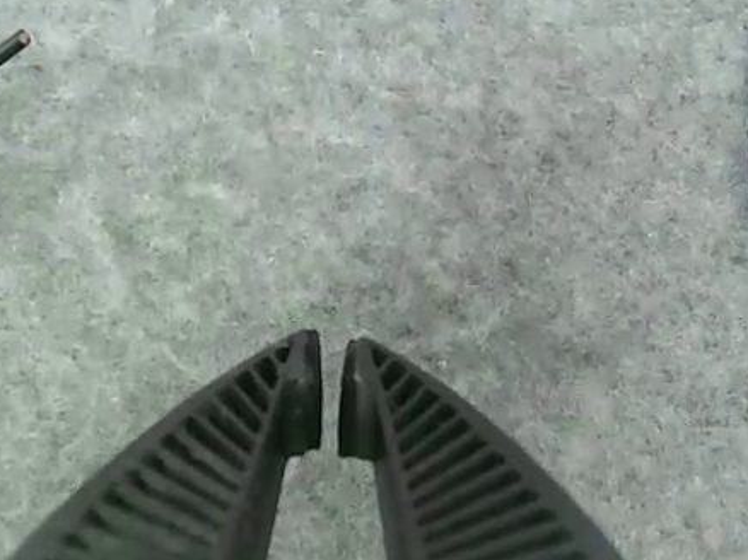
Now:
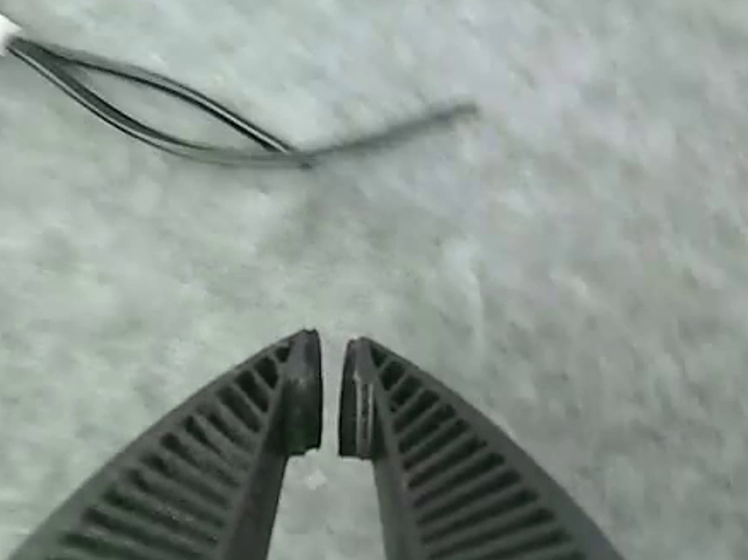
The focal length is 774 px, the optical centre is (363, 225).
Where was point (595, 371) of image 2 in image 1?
[256, 272]
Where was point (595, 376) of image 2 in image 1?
[257, 278]
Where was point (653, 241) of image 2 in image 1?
[286, 127]
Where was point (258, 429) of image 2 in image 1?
on the gripper
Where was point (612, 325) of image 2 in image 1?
[263, 222]
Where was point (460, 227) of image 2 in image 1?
[79, 172]
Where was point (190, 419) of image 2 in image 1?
on the gripper
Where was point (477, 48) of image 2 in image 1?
out of view
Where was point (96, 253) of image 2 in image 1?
out of view
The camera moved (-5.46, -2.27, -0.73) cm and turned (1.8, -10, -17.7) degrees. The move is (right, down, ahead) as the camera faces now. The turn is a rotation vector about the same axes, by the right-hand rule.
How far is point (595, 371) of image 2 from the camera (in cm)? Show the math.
In image 1: (256, 272)
Lens distortion: small
With the camera's turn undone = (256, 272) rotated by (-1.8, 10, 17.7) degrees = (377, 282)
Disparity in x = 377 - 595 = -218 px
Pixels from centre = 377 - 363 = 14 px
Depth = (focal length · move right - pixels from centre · move ahead) / disparity = (774 · (-5.46) - 14 · (-0.73)) / (-218) = (-4226.04 - (-10.22)) / (-218) = -4215.82 / (-218) = 19.3 cm
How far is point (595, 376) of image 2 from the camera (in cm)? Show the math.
In image 1: (257, 278)
Lens distortion: small
With the camera's turn undone = (257, 278) rotated by (-1.8, 10, 17.7) degrees = (376, 288)
Disparity in x = 376 - 595 = -219 px
Pixels from centre = 376 - 363 = 13 px
Depth = (focal length · move right - pixels from centre · move ahead) / disparity = (774 · (-5.46) - 13 · (-0.73)) / (-219) = (-4226.04 - (-9.49)) / (-219) = -4216.55 / (-219) = 19.3 cm
